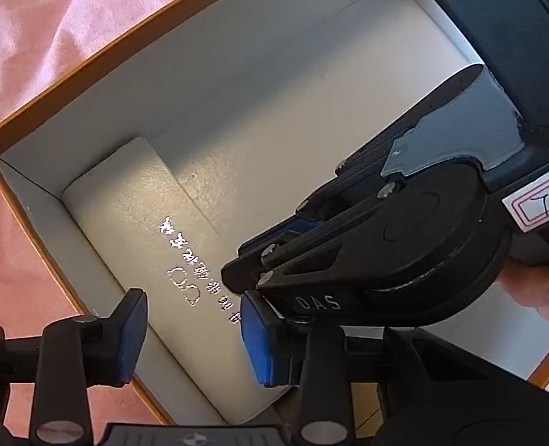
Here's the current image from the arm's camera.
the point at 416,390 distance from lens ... 7.4 cm
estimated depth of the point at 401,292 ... 9.7 cm
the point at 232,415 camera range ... 18.9 cm
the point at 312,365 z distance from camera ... 8.5 cm
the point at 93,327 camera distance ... 9.8 cm
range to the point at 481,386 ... 7.3 cm
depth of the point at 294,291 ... 12.0 cm
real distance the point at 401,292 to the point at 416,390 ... 2.7 cm
